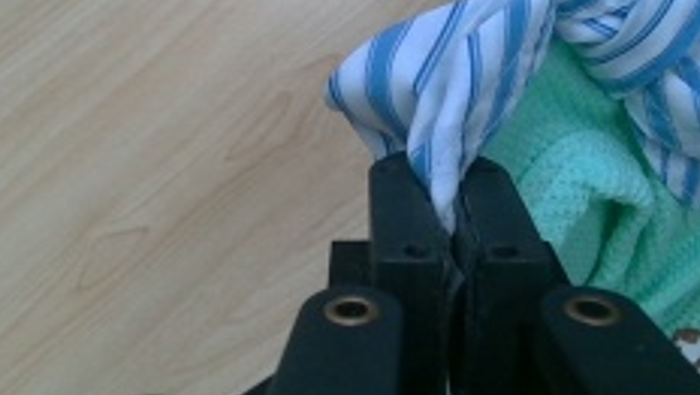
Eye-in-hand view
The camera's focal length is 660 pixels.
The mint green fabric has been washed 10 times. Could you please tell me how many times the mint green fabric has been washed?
The mint green fabric has been washed 10 times.

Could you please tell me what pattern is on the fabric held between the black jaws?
Blue and white stripes

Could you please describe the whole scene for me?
A blue and white cloth is pinched between two black jaws at the bottom of the view. A mint green fabric lies on the right, and a light wood-look surface fills the left side. A small part of something white with brown markings shows at the lower right edge.

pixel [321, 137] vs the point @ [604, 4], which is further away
pixel [321, 137]

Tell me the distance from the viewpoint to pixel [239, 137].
approximately 25.2cm

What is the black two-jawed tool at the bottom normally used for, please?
It is normally used for gripping and holding objects.

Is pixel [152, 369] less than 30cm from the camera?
yes

